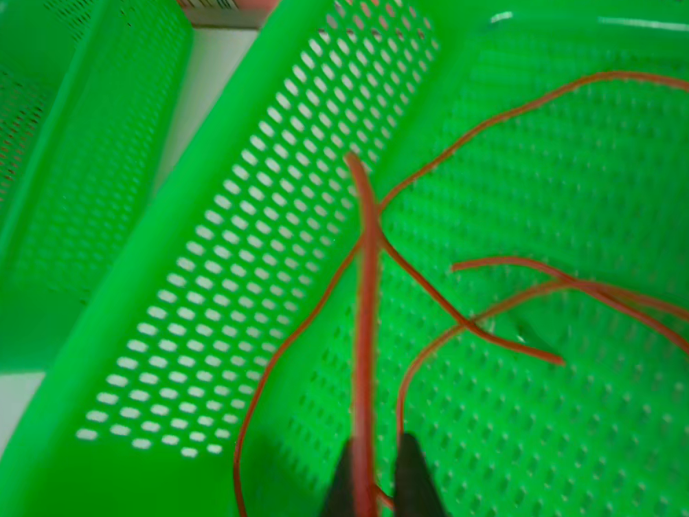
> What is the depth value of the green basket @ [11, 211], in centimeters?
25.9
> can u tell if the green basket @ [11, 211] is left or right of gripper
left
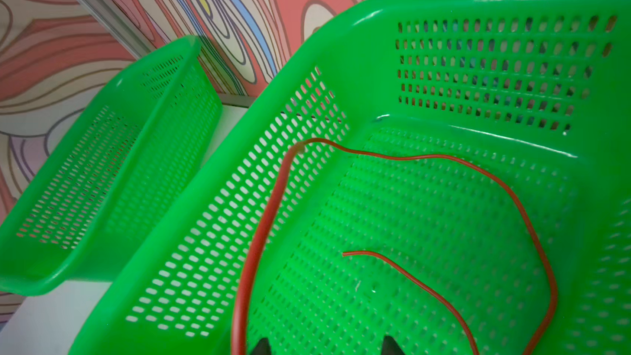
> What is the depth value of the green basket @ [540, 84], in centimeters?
17.1
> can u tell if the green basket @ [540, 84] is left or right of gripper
right
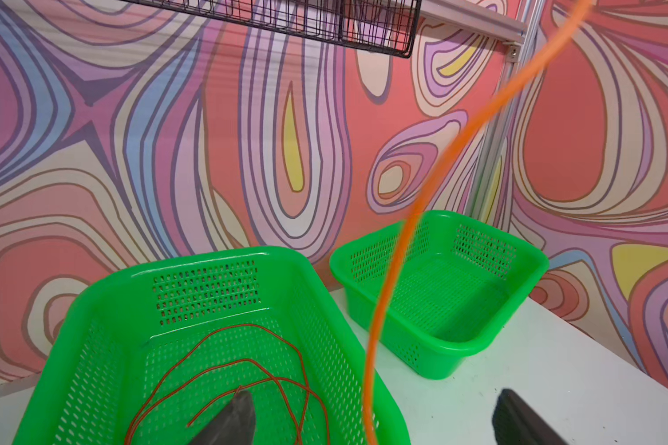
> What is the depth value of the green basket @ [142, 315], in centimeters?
39.0
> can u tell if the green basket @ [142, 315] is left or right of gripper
left
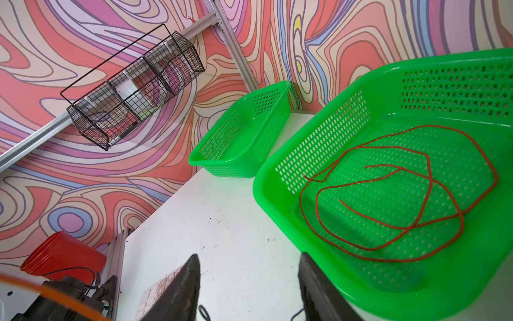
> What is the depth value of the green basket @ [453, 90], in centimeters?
29.8
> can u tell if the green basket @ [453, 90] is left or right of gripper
right
